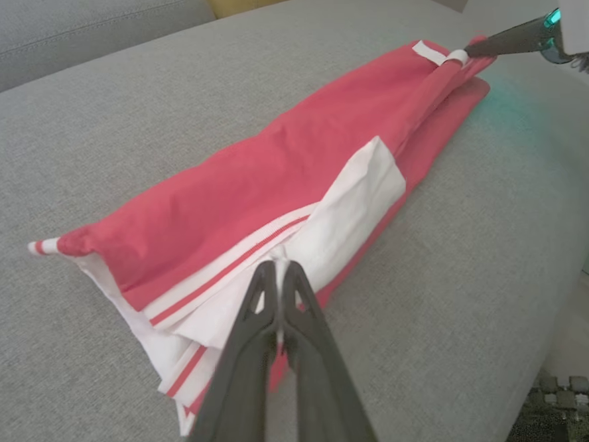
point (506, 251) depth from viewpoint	27 cm
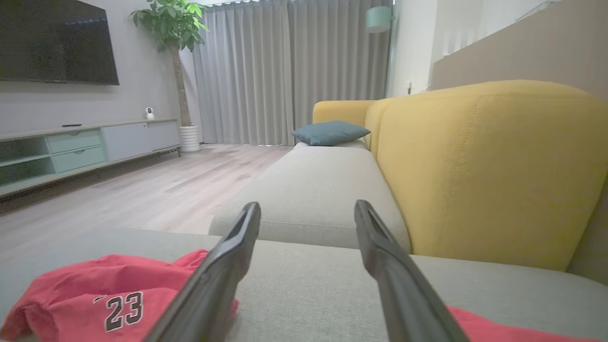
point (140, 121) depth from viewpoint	242 cm
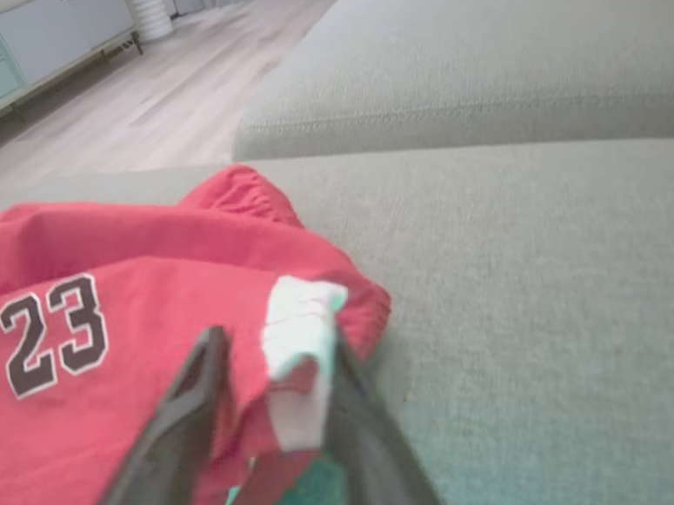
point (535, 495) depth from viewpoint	12 cm
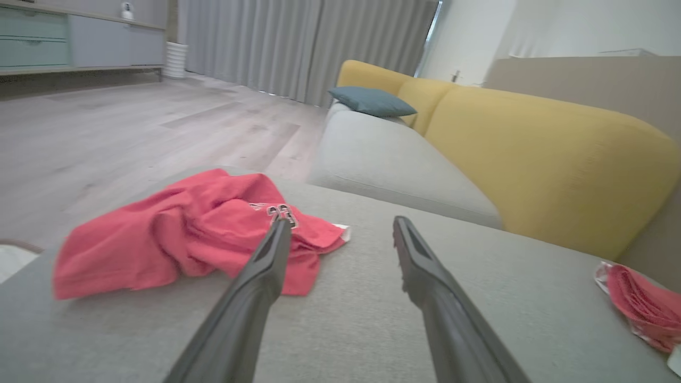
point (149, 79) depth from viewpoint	249 cm
